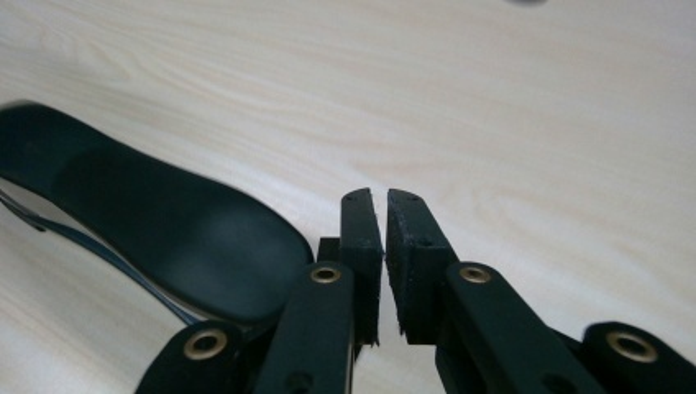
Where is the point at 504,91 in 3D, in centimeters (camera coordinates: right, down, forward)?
(12.0, -8.1, 27.1)

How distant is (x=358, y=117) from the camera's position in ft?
0.846

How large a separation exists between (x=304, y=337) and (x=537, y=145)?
0.779 ft

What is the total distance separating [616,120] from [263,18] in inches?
11.90

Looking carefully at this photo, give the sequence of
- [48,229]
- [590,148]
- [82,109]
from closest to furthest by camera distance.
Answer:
[48,229] < [590,148] < [82,109]

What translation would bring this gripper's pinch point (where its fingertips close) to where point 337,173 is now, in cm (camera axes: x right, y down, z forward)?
(-1.5, -2.2, 11.8)

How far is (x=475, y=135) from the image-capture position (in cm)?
24.7

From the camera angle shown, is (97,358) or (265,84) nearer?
(97,358)

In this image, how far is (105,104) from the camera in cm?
26.8

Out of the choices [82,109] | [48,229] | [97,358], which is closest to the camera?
[97,358]

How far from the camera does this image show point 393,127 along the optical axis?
252 millimetres

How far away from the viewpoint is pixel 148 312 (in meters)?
0.182

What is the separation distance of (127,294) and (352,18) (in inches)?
11.18

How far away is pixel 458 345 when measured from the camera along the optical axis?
67mm

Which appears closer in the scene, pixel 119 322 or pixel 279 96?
pixel 119 322

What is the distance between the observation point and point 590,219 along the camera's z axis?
0.688 feet

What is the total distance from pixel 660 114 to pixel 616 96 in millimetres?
31

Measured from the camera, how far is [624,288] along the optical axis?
0.614 ft

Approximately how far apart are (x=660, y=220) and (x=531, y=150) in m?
0.082

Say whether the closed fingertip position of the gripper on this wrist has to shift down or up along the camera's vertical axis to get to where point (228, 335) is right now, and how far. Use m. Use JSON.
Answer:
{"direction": "down", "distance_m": 0.016}

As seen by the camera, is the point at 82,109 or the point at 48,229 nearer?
the point at 48,229

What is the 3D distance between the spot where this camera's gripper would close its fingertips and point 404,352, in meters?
0.092

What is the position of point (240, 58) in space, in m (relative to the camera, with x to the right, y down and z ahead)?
(-0.089, -0.116, 0.298)

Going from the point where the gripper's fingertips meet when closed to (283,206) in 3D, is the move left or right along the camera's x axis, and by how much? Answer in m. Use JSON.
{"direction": "left", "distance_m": 0.048}

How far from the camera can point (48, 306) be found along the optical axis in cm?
18.5

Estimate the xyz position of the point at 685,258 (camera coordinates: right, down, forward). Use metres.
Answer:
(0.187, 0.034, 0.196)

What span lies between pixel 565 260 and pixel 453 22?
9.20 inches
